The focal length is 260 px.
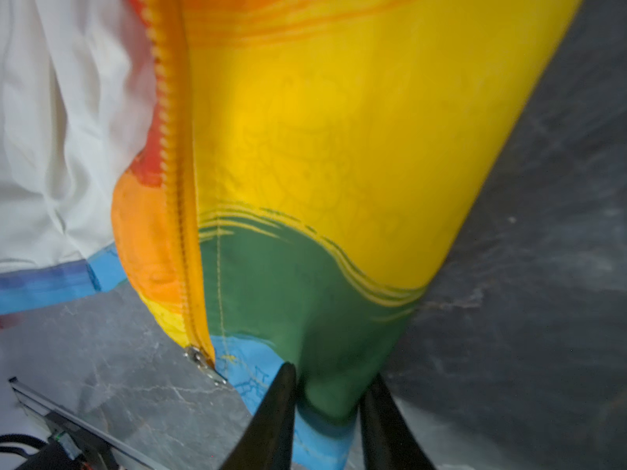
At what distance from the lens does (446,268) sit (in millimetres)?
73

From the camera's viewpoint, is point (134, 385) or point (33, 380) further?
point (33, 380)

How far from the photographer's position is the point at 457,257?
0.232 feet

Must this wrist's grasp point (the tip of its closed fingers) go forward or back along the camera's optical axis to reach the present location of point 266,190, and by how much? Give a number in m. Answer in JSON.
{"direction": "back", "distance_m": 0.018}

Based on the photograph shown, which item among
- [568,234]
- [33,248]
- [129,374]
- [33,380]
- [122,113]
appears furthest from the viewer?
[33,380]

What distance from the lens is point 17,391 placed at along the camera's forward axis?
518 millimetres

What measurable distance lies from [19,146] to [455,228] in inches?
8.07

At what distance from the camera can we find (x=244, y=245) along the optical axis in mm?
94

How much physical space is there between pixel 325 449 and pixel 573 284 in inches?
3.72

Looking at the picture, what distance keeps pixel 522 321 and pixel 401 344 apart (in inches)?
1.40

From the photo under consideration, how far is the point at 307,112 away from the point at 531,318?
2.96 inches

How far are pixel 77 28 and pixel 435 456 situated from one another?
175 mm

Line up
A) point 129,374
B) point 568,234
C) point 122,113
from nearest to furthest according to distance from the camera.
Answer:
point 568,234 < point 122,113 < point 129,374

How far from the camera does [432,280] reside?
76 mm

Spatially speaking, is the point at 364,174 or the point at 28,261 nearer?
the point at 364,174

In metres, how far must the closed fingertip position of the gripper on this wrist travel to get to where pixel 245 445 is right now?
0.039

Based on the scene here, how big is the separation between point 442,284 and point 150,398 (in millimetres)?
238

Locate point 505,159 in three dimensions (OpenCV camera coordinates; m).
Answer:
(0.045, -0.017, 0.059)

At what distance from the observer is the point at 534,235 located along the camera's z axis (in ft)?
0.199

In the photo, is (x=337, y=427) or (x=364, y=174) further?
(x=337, y=427)

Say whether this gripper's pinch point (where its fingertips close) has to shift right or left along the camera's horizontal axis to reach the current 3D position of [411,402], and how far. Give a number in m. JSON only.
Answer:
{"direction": "right", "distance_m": 0.031}

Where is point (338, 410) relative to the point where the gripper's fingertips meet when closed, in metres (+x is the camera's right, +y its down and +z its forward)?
(0.005, 0.009, -0.004)

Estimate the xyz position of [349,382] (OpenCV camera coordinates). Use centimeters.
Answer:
(1.2, 4.6, 8.8)

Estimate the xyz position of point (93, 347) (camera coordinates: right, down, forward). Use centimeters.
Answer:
(-19.5, 9.3, 24.6)

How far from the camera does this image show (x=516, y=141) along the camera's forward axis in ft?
0.186

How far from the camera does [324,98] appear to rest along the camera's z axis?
5.9cm

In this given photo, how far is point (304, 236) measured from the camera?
8.2 centimetres
